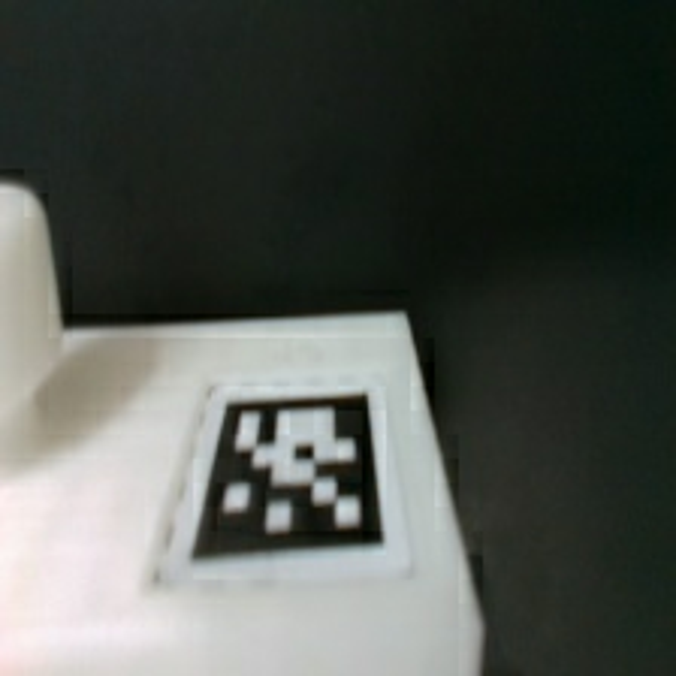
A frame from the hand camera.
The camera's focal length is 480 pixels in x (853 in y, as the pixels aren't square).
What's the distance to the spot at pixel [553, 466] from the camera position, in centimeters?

9.7 centimeters.

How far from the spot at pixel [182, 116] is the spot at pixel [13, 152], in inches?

1.1 inches.

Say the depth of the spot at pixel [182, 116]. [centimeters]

8.1 centimeters.

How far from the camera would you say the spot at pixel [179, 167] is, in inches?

3.2 inches.

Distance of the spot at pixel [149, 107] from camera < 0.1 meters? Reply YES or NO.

YES.

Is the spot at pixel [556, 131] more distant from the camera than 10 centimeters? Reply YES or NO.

NO.

